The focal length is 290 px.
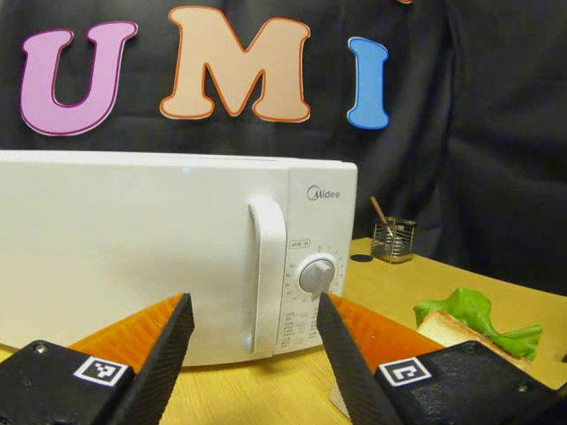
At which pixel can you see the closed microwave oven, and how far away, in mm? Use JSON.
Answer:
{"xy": [128, 254], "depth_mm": 187}

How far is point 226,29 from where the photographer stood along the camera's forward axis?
48.1 cm

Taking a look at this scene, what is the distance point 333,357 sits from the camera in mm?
113

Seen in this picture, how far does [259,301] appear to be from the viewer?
220 millimetres

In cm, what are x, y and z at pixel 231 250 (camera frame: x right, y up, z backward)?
(-3.9, -3.3, -21.6)

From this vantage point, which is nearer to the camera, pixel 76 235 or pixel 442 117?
pixel 76 235

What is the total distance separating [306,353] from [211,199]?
0.228 m

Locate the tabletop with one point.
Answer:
[237, 421]

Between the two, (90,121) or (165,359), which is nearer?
(165,359)

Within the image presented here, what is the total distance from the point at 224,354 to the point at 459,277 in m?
0.490

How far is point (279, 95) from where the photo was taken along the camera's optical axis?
56.9cm

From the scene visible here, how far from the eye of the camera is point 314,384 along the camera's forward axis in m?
0.238

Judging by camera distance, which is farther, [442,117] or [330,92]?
[442,117]

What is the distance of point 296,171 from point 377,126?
58.2 centimetres

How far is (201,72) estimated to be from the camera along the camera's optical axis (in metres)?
0.491

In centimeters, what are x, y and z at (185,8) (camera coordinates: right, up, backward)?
(-20.0, 48.8, -43.5)

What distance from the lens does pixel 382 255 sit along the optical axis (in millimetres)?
640

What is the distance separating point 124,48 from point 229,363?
2.121 ft

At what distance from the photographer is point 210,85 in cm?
50.8
